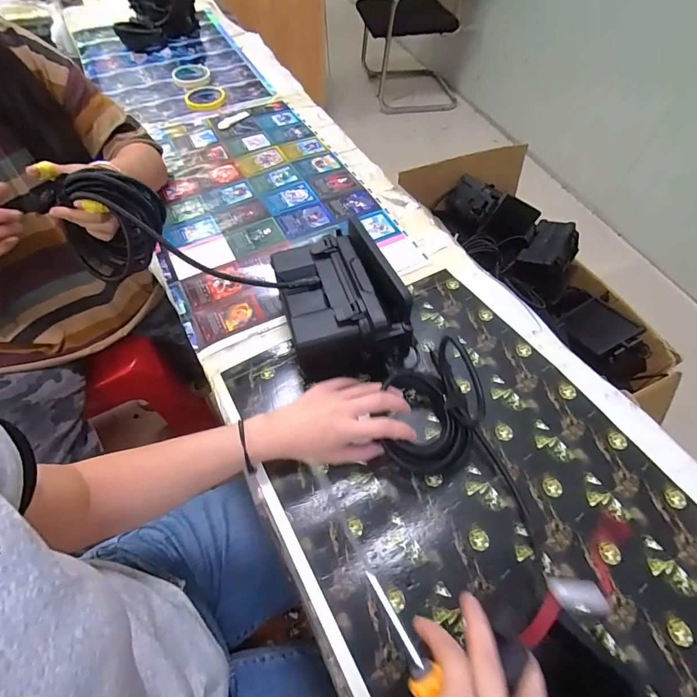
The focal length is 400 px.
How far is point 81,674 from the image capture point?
0.683 ft

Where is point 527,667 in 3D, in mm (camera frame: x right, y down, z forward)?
(118, 211, 278)

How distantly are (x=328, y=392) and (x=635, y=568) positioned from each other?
0.342 m

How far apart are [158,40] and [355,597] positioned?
128.9 centimetres

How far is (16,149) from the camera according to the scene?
565 millimetres

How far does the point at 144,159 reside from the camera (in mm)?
670

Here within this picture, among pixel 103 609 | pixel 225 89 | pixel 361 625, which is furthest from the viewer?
pixel 225 89

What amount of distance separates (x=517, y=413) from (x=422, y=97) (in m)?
2.408

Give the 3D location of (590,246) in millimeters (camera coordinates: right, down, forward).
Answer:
(1108, -473, 1878)

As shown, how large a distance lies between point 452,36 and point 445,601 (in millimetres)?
2513

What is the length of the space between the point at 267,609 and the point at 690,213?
6.518 ft

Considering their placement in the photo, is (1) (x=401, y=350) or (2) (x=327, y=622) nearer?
(2) (x=327, y=622)

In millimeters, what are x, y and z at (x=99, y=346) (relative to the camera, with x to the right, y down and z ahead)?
(-458, -4, 729)

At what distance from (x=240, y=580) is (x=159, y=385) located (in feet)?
1.524

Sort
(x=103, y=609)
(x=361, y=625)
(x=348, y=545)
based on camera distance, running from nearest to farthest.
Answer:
(x=103, y=609) → (x=361, y=625) → (x=348, y=545)

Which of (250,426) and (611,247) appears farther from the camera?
(611,247)

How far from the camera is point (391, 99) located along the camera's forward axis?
2.391 m

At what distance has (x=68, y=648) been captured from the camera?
0.209m

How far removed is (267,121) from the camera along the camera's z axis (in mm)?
840

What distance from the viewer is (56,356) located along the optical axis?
686 mm

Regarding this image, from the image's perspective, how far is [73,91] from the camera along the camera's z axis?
602mm

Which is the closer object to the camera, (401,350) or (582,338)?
(401,350)

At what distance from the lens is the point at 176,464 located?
402mm
